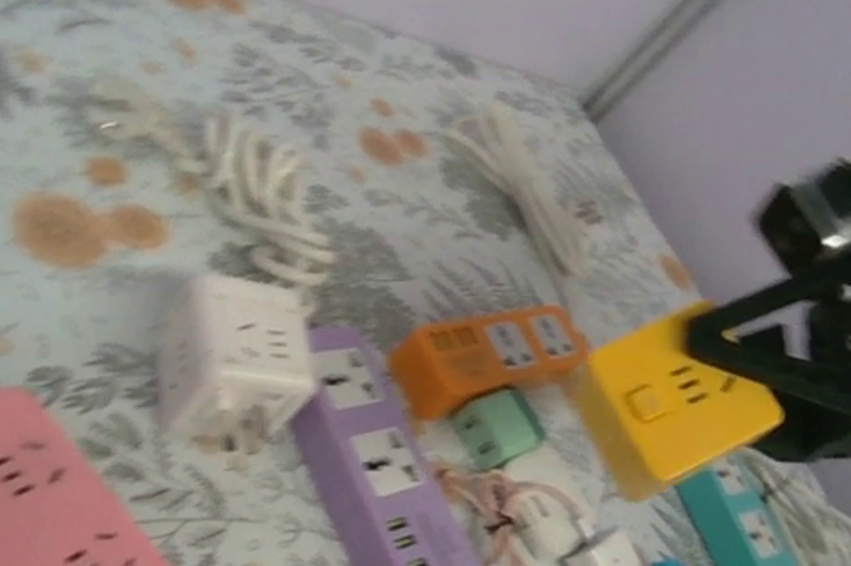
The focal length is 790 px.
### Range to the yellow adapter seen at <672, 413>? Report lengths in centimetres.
31.1 cm.

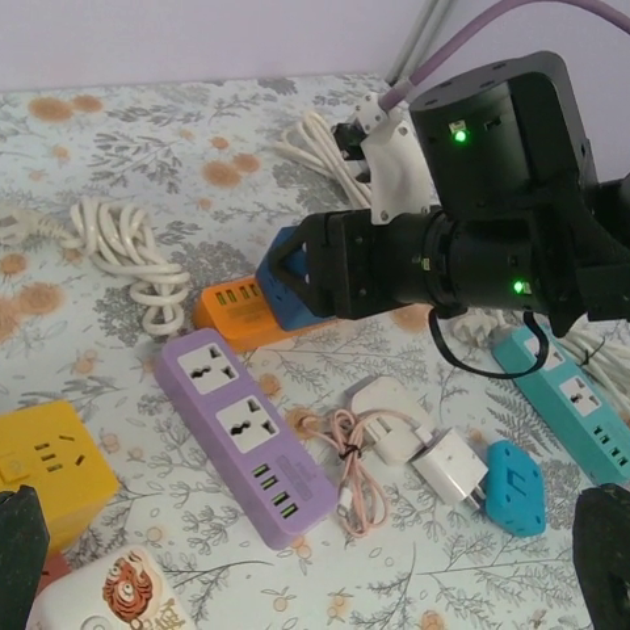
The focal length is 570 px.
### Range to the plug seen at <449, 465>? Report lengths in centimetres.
42.4 cm.

